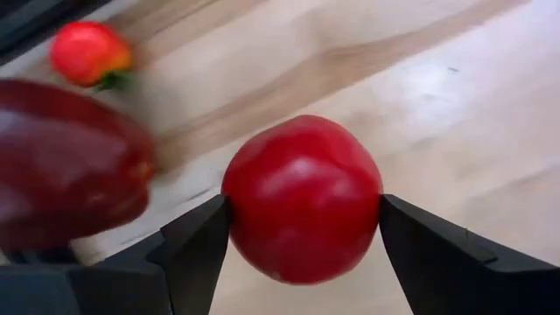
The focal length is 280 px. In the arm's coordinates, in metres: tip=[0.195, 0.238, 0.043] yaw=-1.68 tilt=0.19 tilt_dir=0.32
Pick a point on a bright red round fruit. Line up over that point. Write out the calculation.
Bright red round fruit: pixel (301, 200)
Spot straight below the gripper: (308, 209)
Gap right in the image ≈ -0.002 m
Gap up in the image ≈ 0.008 m
Image right, in the arm's axes = (cos(yaw), sin(yaw)) = (cos(-1.68), sin(-1.68)) = (-0.109, -0.994)
Image up, in the arm's axes = (-sin(yaw), cos(yaw)) = (0.994, -0.109)
Move = gap right × image right + gap up × image up = -0.002 × (-0.109, -0.994) + 0.008 × (0.994, -0.109) = (0.008, 0.001) m
Goal = tip + move = (0.195, 0.238) + (0.008, 0.001) = (0.203, 0.239) m
Distance to move = √(0.008² + 0.001²) = 0.008 m
Lined up before moving (within 0.02 m)? 0.008 < 0.02, so yes
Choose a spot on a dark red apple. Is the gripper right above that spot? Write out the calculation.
Dark red apple: pixel (65, 189)
Spot straight below the gripper: (308, 209)
Gap right in the image ≈ -0.095 m
Gap up in the image ≈ 0.008 m
Image right, in the arm's axes = (cos(yaw), sin(yaw)) = (cos(-1.68), sin(-1.68)) = (-0.109, -0.994)
Image up, in the arm's axes = (-sin(yaw), cos(yaw)) = (0.994, -0.109)
Move = gap right × image right + gap up × image up = -0.095 × (-0.109, -0.994) + 0.008 × (0.994, -0.109) = (0.018, 0.094) m
Goal = tip + move = (0.195, 0.238) + (0.018, 0.094) = (0.213, 0.332) m
Distance to move = √(0.018² + 0.094²) = 0.096 m
Lined up (within 0.02 m)? 0.096 ≥ 0.02, so no
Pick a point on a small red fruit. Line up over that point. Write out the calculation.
Small red fruit: pixel (87, 52)
Spot straight below the gripper: (308, 209)
Gap right in the image ≈ -0.102 m
Gap up in the image ≈ 0.065 m
Image right, in the arm's axes = (cos(yaw), sin(yaw)) = (cos(-1.68), sin(-1.68)) = (-0.109, -0.994)
Image up, in the arm's axes = (-sin(yaw), cos(yaw)) = (0.994, -0.109)
Move = gap right × image right + gap up × image up = -0.102 × (-0.109, -0.994) + 0.065 × (0.994, -0.109) = (0.076, 0.094) m
Goal = tip + move = (0.195, 0.238) + (0.076, 0.094) = (0.271, 0.332) m
Distance to move = √(0.076² + 0.094²) = 0.121 m
Lined up before moving (within 0.02 m)? 0.121 ≥ 0.02, so no
